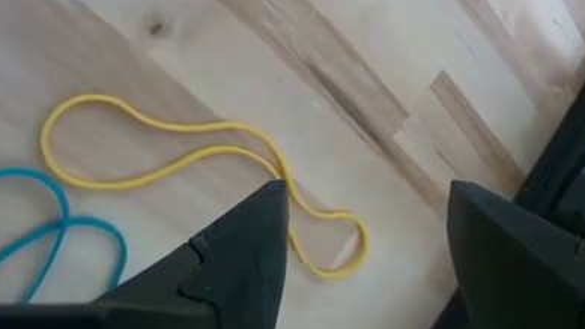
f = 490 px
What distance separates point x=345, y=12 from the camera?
201 millimetres.
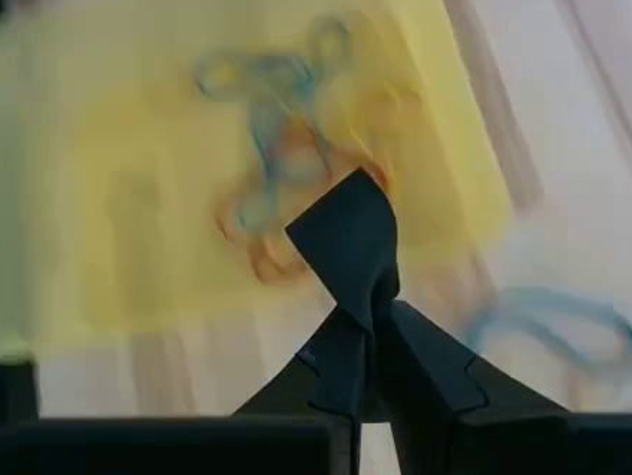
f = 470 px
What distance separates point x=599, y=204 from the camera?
250 millimetres.
